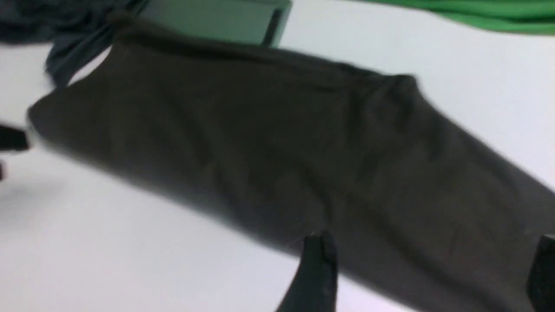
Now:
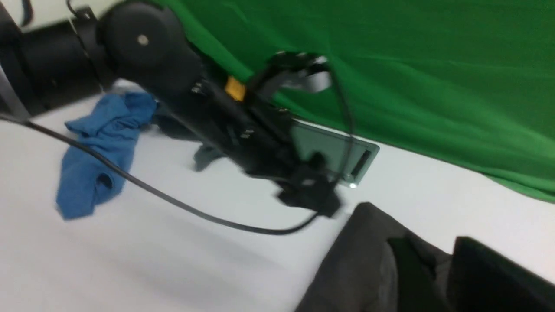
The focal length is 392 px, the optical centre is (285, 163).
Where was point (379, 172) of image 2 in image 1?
[297, 35]
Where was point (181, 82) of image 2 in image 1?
moved
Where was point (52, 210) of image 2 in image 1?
out of view
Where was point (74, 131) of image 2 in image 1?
out of view
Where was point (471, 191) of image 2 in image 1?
[418, 37]
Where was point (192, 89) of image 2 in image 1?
moved
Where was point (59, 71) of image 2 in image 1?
moved
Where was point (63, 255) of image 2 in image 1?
out of view
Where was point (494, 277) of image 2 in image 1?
on the gripper
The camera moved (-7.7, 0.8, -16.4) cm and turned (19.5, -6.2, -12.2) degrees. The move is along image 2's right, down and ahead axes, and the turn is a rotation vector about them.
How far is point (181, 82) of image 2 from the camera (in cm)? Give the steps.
Match in image 1: it moved, so can't triangulate
Depth by eye ≈ 31.9 cm
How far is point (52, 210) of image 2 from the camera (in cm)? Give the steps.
Match in image 1: out of view, so can't triangulate
Depth by eye ≈ 70.7 cm
